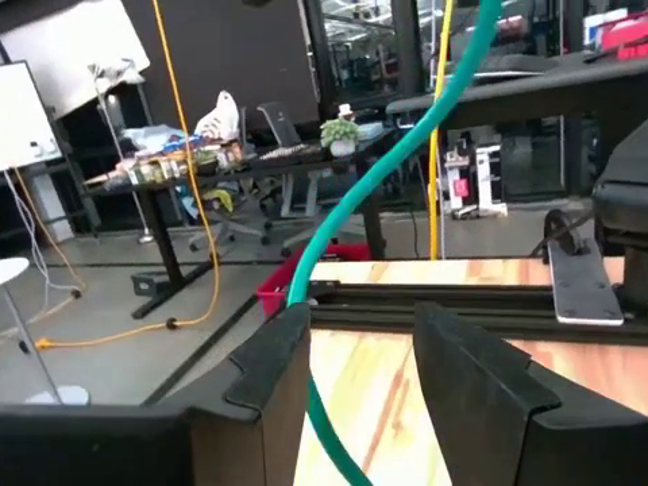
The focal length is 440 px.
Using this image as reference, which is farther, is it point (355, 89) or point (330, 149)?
point (355, 89)

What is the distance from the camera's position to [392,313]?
479 millimetres

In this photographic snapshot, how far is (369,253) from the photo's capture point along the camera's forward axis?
2339mm

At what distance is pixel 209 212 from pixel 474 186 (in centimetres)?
198.8

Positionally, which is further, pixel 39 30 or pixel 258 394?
pixel 39 30

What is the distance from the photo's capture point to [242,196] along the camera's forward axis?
136.41 inches

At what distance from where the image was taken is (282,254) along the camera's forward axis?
10.046 feet

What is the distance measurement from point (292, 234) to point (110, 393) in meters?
1.793

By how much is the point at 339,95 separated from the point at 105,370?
2.515 metres

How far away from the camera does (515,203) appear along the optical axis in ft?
10.441

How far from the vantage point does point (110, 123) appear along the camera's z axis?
3695 mm

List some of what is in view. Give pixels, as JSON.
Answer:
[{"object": "teal cord", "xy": [394, 161]}]

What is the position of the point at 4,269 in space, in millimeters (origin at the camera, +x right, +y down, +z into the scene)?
(-1197, 99, 1585)

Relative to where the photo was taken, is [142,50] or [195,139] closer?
[195,139]

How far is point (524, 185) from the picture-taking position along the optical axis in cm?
325.2

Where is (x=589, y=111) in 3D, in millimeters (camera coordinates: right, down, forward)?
(412, -204, 688)

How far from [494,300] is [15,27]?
15.662 ft

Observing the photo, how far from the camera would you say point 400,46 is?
0.838m
